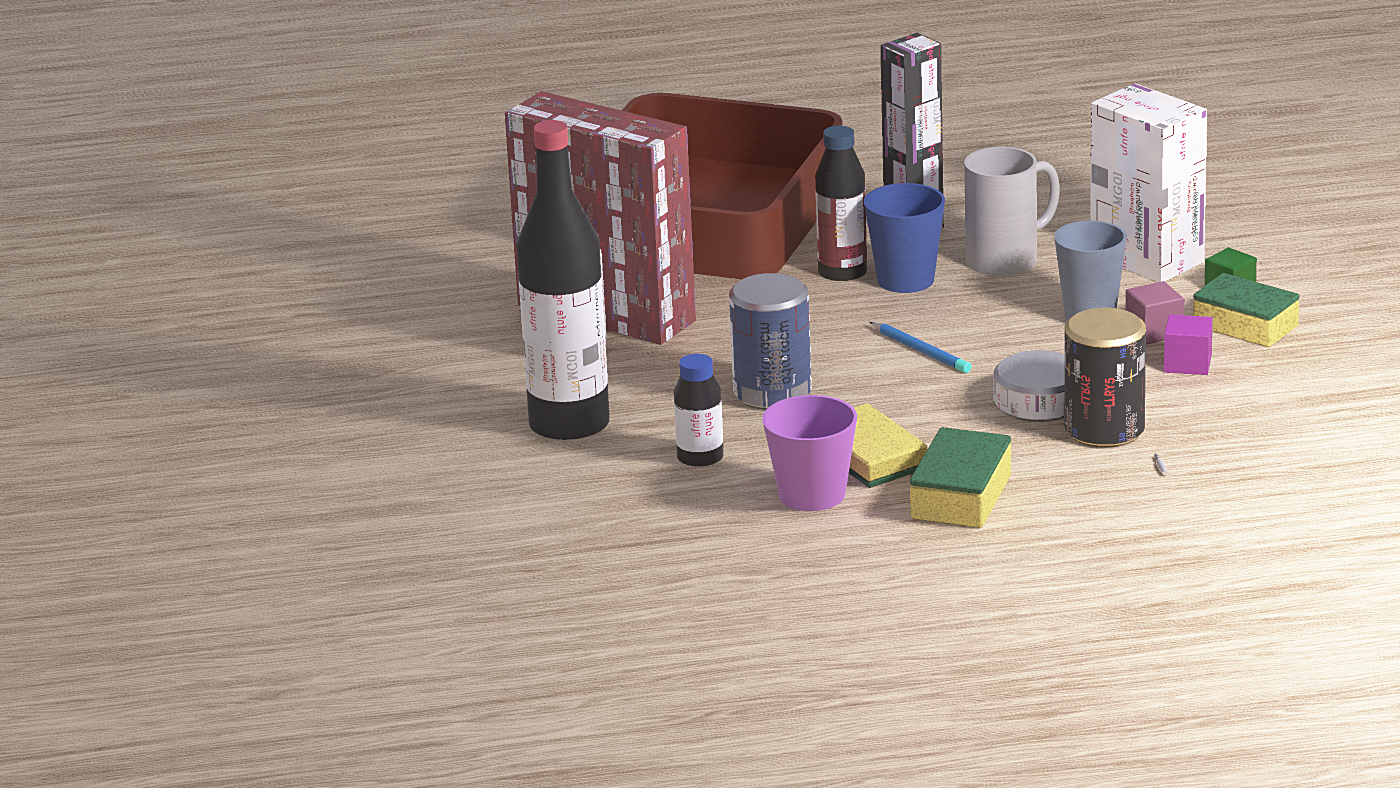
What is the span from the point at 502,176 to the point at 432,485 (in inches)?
26.30

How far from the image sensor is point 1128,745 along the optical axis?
323.5 centimetres

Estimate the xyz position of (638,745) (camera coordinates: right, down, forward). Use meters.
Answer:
(-0.050, 0.286, 3.265)

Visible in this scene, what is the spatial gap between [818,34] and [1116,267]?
803 millimetres

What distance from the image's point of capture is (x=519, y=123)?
387.7 centimetres

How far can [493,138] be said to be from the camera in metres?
4.340

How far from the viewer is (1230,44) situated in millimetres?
4483

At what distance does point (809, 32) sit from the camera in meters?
4.563

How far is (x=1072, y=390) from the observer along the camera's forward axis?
12.014ft

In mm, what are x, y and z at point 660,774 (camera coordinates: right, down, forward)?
(-32, 306, 3226)

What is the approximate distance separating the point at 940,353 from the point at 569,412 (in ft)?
1.223

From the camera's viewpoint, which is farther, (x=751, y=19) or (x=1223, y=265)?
(x=751, y=19)

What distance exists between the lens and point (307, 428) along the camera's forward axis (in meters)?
3.771

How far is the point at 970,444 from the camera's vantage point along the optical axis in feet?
11.829

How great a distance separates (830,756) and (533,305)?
629 mm

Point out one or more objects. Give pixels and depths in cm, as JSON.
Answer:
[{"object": "sponge", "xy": [882, 449], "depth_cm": 363.6}, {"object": "cup", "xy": [1089, 264], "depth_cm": 384.1}]

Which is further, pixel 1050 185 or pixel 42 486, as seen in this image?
pixel 1050 185

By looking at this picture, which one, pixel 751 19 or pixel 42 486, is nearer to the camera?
pixel 42 486
